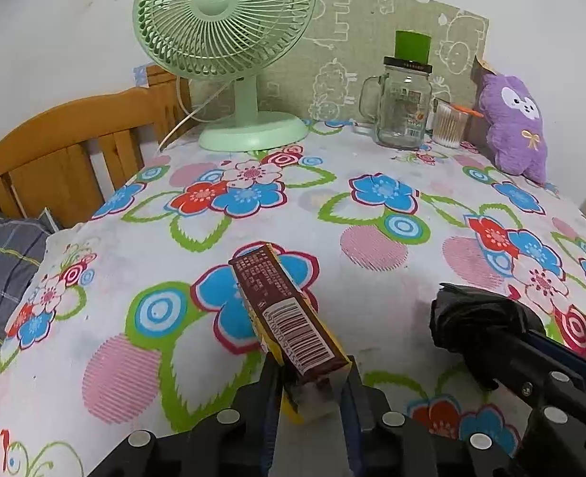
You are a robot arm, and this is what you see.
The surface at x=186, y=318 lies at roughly 169 mm from the camera.
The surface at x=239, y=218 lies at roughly 255 mm from the camera.
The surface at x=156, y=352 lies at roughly 148 mm from the camera.
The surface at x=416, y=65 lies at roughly 334 mm from the camera.
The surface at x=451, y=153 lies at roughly 421 mm from the camera.
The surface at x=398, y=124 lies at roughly 385 mm from the camera.
